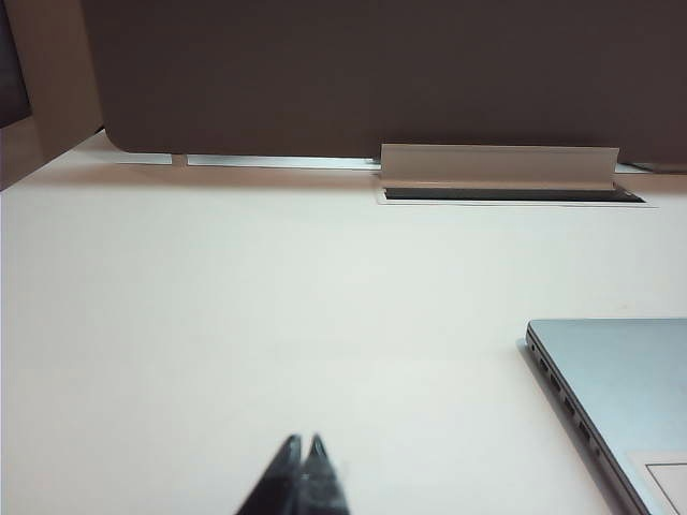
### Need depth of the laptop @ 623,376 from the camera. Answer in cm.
33.1 centimetres

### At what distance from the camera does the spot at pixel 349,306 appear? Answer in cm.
43.6 centimetres

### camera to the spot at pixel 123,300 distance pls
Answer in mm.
434 millimetres

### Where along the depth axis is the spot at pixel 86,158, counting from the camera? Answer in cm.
80.9 centimetres

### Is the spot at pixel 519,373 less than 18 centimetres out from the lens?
No

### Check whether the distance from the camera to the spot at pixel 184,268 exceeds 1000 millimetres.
No

